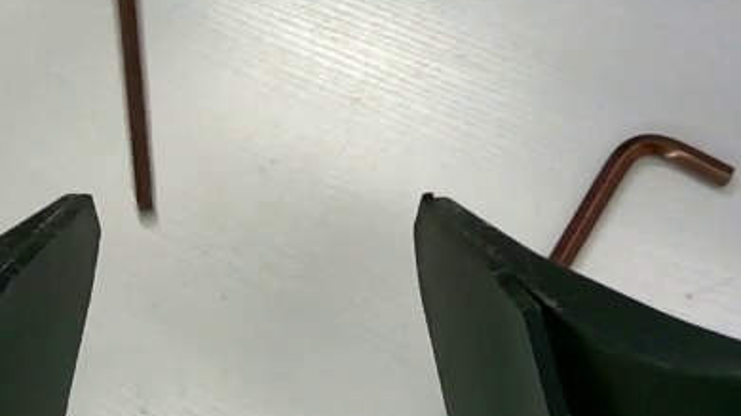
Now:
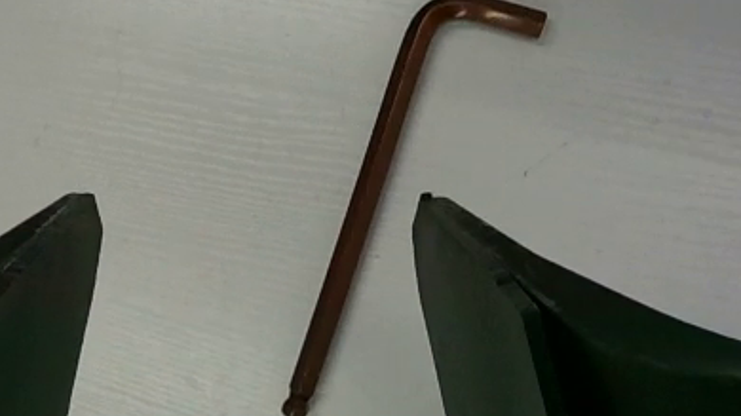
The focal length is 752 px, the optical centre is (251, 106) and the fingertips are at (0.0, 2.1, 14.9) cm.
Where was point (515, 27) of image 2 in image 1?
[705, 173]
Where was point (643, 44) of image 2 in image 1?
out of view
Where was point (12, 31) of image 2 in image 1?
[263, 78]
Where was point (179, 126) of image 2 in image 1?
[392, 188]
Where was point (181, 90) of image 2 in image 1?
[400, 159]
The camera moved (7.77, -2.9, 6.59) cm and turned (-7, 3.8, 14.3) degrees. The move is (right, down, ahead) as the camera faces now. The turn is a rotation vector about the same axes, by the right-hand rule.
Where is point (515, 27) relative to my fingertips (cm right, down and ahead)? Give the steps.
Match in image 1: (705, 173)
Lens distortion: small
With the camera's turn undone = (705, 173) rotated by (7, -3.8, -14.3) degrees = (633, -23)
Shift in x = 633 − 515 = 118 px
Pixels from centre = 633 − 251 = 382 px
Depth = (focal length × move right − pixels from centre × move ahead) / shift = (752 × 7.77 − 382 × 6.59) / 118 = (5843.04 − 2517.38) / 118 = 3325.66 / 118 = 28.2 cm
Right of the camera = (x − centre x) × depth / focal length = (515 − 251) × 28.2 / 752 = 9.9 cm
Down from the camera = (y − centre y) × depth / focal length = (27 − 106) × 28.2 / 752 = -3.0 cm
From the fingertips = (right, down, depth) − fingertips = (9.9, -3.0, 28.2) − (0.0, 2.1, 14.9) = (9.9, -5.1, 13.3) cm
Would closing now pinch that exact spot? no
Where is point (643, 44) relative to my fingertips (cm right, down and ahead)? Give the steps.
Match in image 1: out of view, so can't triangulate
Depth by eye ≈ 26.4 cm
Right of the camera = (x − centre x) × depth / focal length = (643 − 251) × 26.4 / 752 = 13.8 cm
Down from the camera = (y − centre y) × depth / focal length = (44 − 106) × 26.4 / 752 = -2.2 cm
From the fingertips = (right, down, depth) − fingertips = (13.8, -2.2, 26.4) − (0.0, 2.1, 14.9) = (13.8, -4.3, 11.5) cm
Would closing now pinch that exact spot? no
